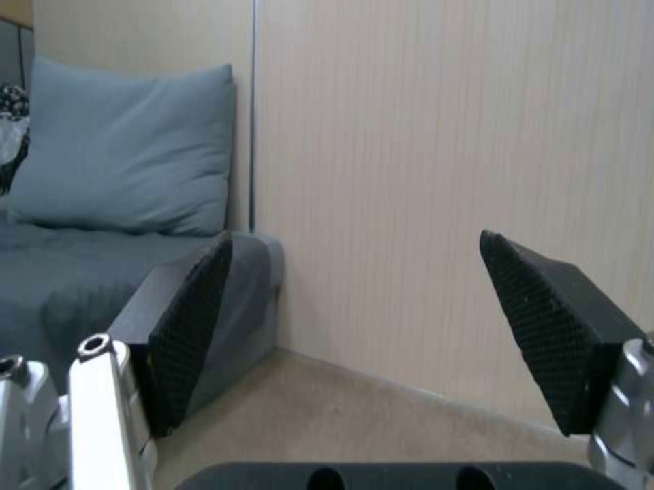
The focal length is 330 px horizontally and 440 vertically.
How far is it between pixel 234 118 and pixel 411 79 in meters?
0.566

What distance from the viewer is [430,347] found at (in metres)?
0.861

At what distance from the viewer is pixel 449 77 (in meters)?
0.772

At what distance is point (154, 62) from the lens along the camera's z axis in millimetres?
1186

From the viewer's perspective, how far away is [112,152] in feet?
3.174

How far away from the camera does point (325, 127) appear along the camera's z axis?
927mm

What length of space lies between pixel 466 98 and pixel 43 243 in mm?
985

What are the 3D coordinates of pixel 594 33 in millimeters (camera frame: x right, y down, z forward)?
(524, -311, 643)

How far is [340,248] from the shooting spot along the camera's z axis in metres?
0.946

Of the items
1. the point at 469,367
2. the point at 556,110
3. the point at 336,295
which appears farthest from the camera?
the point at 336,295

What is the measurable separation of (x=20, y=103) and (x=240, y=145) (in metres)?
1.043

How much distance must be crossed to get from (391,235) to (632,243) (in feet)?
1.612

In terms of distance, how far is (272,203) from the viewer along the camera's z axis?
103.9 cm

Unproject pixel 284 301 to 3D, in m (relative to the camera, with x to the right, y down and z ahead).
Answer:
(-0.134, 0.136, 1.052)

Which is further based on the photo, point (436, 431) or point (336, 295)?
point (336, 295)

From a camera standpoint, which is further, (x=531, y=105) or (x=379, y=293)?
(x=379, y=293)

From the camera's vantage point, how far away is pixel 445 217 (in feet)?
2.659

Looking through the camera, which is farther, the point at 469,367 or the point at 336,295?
the point at 336,295

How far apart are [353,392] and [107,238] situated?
699mm

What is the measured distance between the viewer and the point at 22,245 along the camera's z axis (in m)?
0.707

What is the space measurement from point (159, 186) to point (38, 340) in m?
0.548

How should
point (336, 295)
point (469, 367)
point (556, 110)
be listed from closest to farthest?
1. point (556, 110)
2. point (469, 367)
3. point (336, 295)

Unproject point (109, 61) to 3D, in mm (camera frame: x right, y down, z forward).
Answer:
(-848, -537, 1287)
